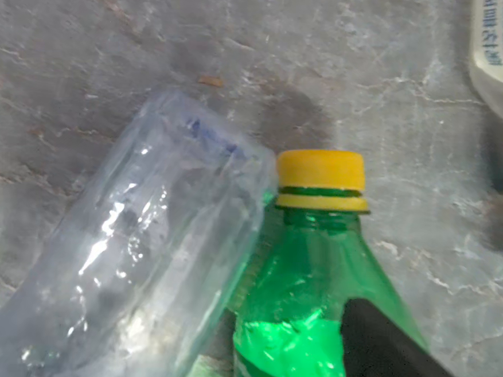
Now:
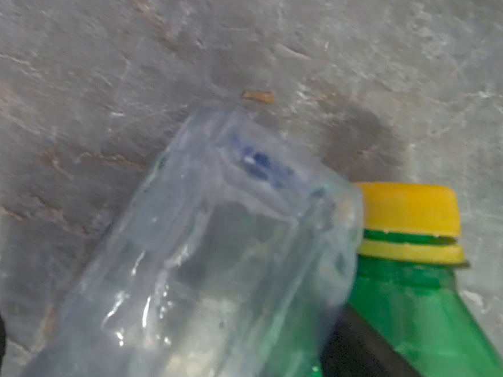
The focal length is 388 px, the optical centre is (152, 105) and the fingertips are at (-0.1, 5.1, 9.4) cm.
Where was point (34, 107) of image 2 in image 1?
[22, 90]
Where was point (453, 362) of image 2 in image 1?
[353, 288]
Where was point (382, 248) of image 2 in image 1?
[301, 201]
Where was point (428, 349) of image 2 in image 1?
[335, 279]
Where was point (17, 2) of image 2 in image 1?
[7, 2]
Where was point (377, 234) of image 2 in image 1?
[298, 190]
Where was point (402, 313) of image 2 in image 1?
[317, 251]
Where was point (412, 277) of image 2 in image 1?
[326, 223]
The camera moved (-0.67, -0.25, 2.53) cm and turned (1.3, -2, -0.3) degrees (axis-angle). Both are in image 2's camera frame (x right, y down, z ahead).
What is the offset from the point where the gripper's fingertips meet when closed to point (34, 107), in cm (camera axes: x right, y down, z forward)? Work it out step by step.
Match in image 1: (22, 90)
Lens distortion: small
With the camera's turn undone = (22, 90) rotated by (-1.3, 2, 0.3) degrees = (37, 98)
Shift in y = 98 − 107 = -9 px, too small to triangulate
Estimated depth ≈ 11.7 cm
Right of the camera = (x − centre x) × depth / focal length = (34 − 152) × 11.7 / 388 = -3.6 cm
Down from the camera = (y − centre y) × depth / focal length = (107 − 105) × 11.7 / 388 = 0.1 cm
From the fingertips = (right, down, depth) − fingertips = (-3.6, 0.1, 11.7) − (-0.1, 5.1, 9.4) = (-3.5, -5.0, 2.3) cm
Between the fingers? no
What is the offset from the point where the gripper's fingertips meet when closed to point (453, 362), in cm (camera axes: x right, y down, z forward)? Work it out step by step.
Match in image 1: (353, 288)
Lens distortion: small
With the camera's turn undone = (353, 288) rotated by (-1.3, 2, 0.3) degrees = (372, 304)
Shift in x = 372 − 453 = -81 px
Pixels from centre = 372 − 152 = 220 px
Depth = (focal length × move right − pixels from centre × move ahead) / shift = (388 × (-0.67) − 220 × 2.53) / (-81) = (-259.96 − 556.6) / (-81) = -816.56 / (-81) = 10.1 cm
Right of the camera ≈ 7.9 cm
Down from the camera ≈ 6.3 cm
From the fingertips = (right, down, depth) − fingertips = (7.9, 6.3, 10.1) − (-0.1, 5.1, 9.4) = (8.0, 1.2, 0.7) cm
Between the fingers? no
